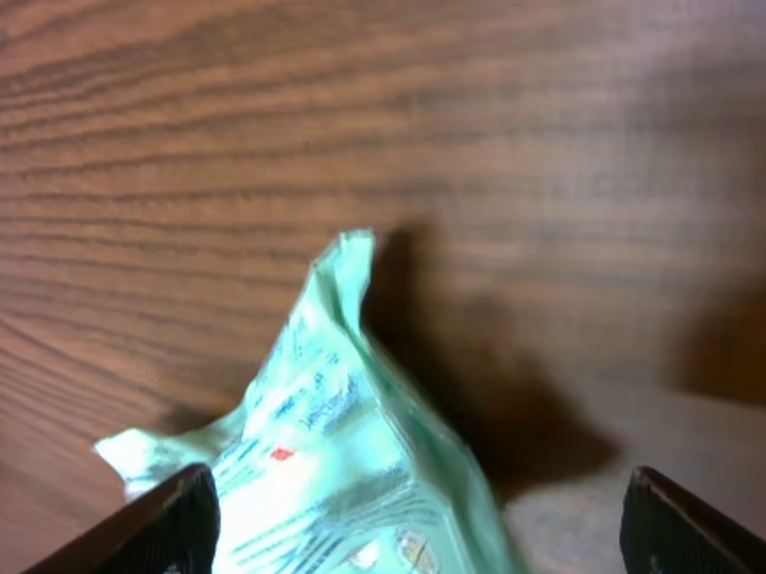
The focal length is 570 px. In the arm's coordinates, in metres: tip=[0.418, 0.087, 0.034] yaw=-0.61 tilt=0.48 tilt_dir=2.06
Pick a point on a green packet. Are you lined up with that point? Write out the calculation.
Green packet: at (360, 511)
Where the gripper would land: (495, 402)
Error right in the picture ≈ -0.024 m
Error up in the picture ≈ -0.023 m
Picture right, in the arm's axes = (cos(yaw), sin(yaw)) = (cos(-0.61), sin(-0.61)) = (0.820, -0.573)
Picture up, in the arm's axes = (-sin(yaw), cos(yaw)) = (0.573, 0.820)
Move = error right * picture right + error up * picture up = -0.024 * (0.820, -0.573) + (-0.023) * (0.573, 0.820) = (-0.033, -0.005) m
Goal = tip + move = (0.418, 0.087) + (-0.033, -0.005) = (0.385, 0.082) m
Distance to move = sqrt((-0.033)^2 + (-0.005)^2) = 0.033 m
Lined up (within 0.02 m)? 0.033 >= 0.02, so no
